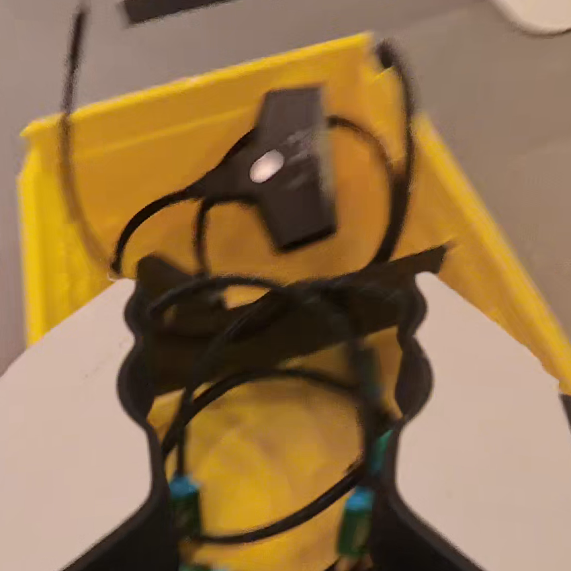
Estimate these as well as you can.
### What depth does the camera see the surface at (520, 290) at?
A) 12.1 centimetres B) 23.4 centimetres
B

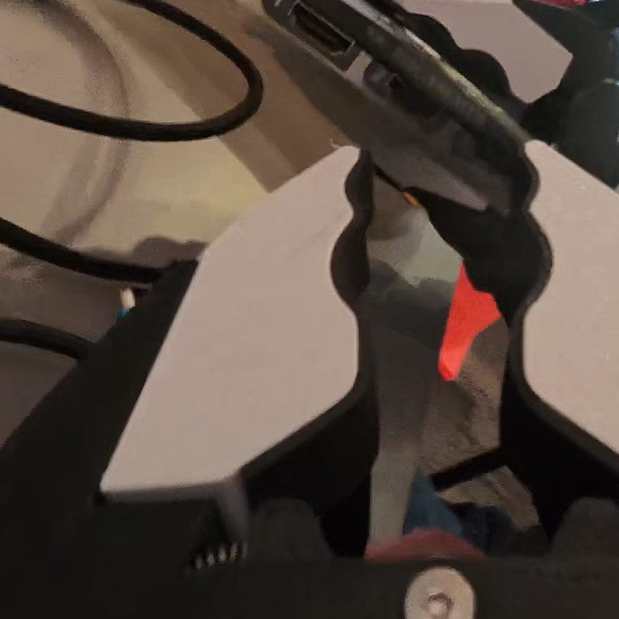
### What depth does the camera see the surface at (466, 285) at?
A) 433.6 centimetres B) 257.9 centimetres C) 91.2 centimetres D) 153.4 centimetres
D

